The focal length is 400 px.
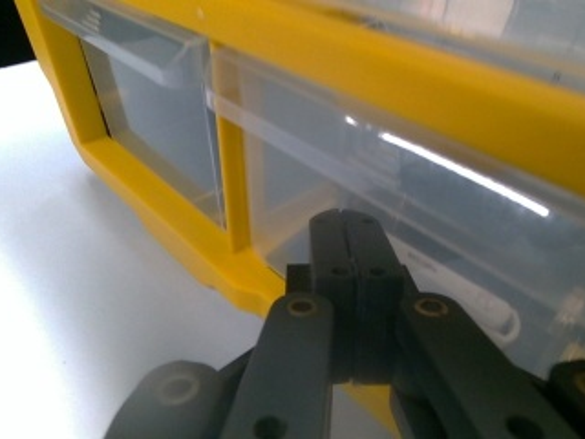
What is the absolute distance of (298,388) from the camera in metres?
0.053

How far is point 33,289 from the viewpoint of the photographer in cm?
17.6

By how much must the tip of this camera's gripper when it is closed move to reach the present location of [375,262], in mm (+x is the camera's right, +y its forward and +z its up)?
(4, -34, -2)

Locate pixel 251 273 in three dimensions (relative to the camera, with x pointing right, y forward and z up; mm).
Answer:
(-16, 154, -21)

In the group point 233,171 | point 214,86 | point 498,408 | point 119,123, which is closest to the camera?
point 498,408

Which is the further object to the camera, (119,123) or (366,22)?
(119,123)

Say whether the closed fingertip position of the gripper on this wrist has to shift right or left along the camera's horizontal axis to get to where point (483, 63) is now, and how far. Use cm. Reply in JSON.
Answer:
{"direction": "right", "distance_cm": 1.9}

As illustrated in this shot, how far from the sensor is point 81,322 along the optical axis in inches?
6.46

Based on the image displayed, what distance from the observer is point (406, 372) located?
0.231 feet

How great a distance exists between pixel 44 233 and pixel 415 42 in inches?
7.86

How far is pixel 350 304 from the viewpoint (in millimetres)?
76

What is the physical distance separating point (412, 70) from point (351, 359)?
0.182ft

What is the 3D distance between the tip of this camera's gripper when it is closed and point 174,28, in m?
0.078

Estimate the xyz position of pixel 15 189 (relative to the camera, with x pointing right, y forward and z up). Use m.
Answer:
(-0.155, 0.227, 0.017)

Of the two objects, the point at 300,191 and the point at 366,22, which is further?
the point at 300,191

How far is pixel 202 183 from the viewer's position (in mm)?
168

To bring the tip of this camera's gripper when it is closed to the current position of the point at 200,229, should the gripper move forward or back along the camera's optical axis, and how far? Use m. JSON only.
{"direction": "forward", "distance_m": 0.059}

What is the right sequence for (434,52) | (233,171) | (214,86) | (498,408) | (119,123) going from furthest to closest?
(119,123), (233,171), (214,86), (434,52), (498,408)

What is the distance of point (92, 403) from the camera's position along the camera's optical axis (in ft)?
0.461

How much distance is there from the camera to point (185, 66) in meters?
0.113

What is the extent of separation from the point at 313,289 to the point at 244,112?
5.7cm

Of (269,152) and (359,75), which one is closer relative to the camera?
(359,75)

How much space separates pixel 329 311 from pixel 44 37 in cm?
19.4

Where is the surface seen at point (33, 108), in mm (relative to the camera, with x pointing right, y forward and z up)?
(-191, 298, 82)

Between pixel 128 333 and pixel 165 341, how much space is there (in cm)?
1.5

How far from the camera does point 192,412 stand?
0.175 feet

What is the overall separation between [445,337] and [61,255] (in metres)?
0.186
